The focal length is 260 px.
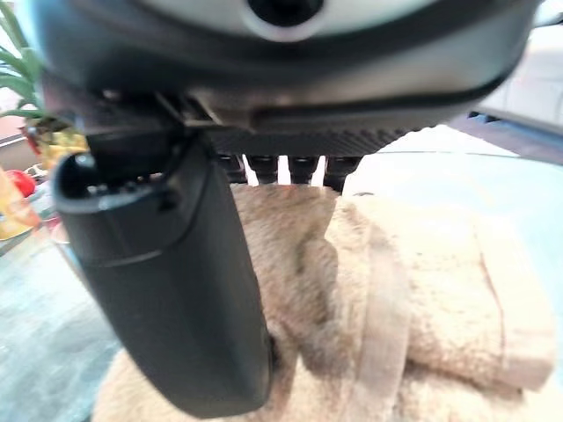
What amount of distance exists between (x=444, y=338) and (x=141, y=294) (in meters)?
0.108

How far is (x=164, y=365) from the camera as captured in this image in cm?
7.1

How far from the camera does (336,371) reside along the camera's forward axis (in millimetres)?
102

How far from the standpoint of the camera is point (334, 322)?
105 millimetres

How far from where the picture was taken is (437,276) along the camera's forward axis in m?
0.117

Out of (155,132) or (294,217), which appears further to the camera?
(294,217)

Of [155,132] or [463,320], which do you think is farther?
[463,320]

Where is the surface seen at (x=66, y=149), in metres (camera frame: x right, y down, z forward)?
(-0.205, -0.068, 0.257)

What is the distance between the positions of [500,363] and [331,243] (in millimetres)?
77

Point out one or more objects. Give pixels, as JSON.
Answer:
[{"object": "folds", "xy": [422, 290]}]

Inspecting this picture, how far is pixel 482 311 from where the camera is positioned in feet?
0.346

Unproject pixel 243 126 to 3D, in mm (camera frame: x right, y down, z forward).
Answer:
(-8, -21, 60)

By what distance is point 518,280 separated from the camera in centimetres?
11.2

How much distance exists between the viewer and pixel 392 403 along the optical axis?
0.098m

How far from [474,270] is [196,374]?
120 millimetres

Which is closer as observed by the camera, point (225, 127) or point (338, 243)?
point (225, 127)

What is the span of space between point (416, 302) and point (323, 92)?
9.6cm

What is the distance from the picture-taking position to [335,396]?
10.0 cm
